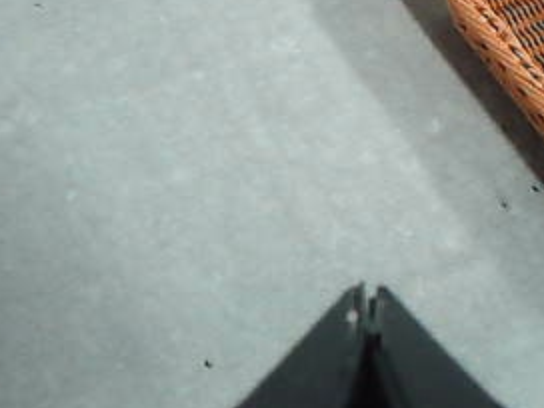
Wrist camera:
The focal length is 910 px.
Not the pixel distance, the real one: how far is point [289, 307] from point [69, 341]? [millimetres]
=> 105 millimeters
Tell me how far into the scene point [39, 193] sits, measured from the camera. [millimetres]
=> 481 millimeters
From the camera, how far is point [69, 341]? [millimetres]
=> 443 millimeters
Pick the farther one: point [151, 323] or point [499, 127].
=> point [499, 127]
